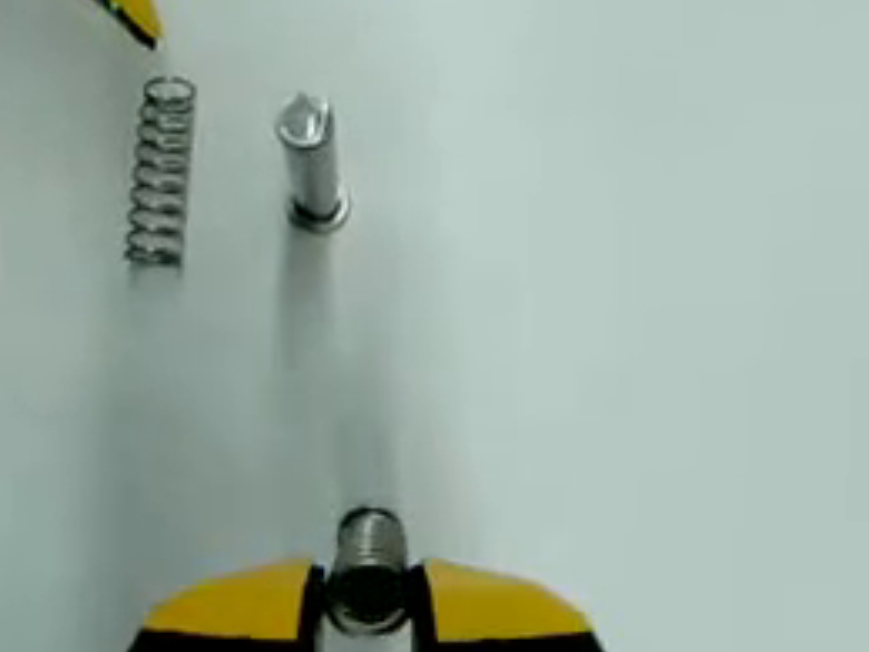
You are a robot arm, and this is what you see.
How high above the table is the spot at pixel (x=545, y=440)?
0.000 m
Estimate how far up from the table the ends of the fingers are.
0.049 m
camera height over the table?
0.185 m
